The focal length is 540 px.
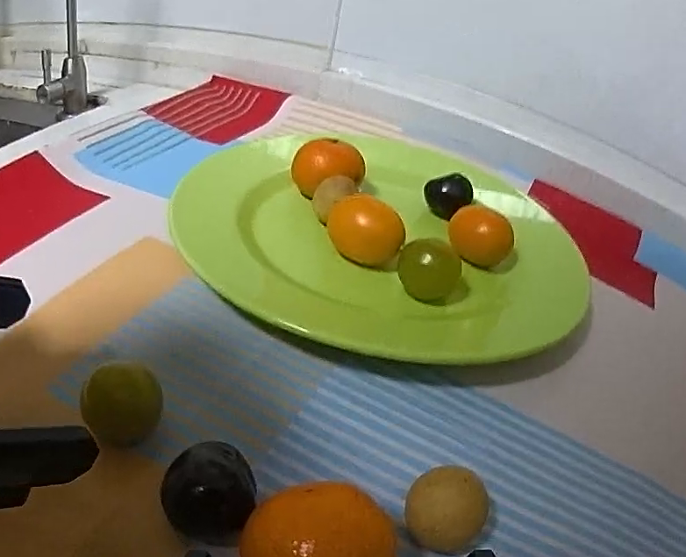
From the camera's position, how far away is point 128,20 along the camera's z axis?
1.642 feet

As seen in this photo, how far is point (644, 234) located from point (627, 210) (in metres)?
0.02

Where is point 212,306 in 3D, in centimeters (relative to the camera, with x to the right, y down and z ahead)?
(-5.6, 1.1, 22.8)

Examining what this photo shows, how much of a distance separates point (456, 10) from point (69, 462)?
38.1cm

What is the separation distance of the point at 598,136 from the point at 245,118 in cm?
26.7

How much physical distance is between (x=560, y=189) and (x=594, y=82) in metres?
0.09

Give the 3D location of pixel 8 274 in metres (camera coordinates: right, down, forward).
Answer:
(-0.163, -0.012, 0.231)

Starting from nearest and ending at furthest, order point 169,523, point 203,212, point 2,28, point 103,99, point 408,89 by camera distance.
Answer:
point 169,523 → point 203,212 → point 408,89 → point 103,99 → point 2,28

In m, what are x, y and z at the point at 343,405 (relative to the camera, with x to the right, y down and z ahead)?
(0.000, 0.046, 0.193)

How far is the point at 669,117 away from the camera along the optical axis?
0.32 m

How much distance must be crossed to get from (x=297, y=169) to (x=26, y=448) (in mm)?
224

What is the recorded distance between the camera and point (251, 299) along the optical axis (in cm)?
20.8

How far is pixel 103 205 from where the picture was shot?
0.955ft

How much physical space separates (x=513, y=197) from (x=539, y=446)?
0.18 metres

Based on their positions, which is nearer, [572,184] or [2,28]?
[572,184]

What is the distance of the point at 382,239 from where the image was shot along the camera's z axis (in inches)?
9.75

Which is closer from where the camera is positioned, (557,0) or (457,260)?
(457,260)

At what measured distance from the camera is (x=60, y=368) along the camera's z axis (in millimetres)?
187

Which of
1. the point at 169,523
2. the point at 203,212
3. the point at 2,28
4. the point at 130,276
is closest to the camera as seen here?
the point at 169,523

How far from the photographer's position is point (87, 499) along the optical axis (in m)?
0.14

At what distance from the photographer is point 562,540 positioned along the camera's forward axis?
0.16 meters

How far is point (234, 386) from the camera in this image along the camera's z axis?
193 mm

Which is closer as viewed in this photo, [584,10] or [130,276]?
[130,276]
